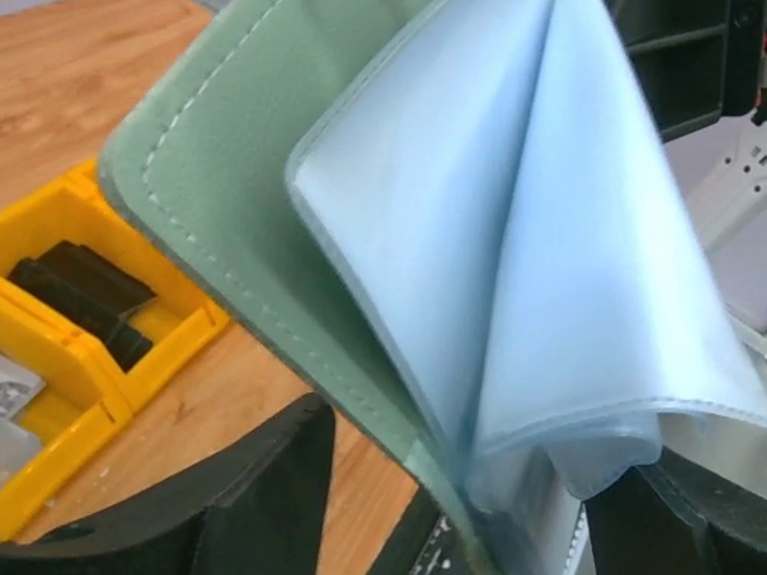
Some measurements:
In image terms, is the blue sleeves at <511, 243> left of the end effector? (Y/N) N
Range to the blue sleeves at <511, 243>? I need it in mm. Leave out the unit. 109
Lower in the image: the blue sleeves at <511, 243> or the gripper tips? the gripper tips
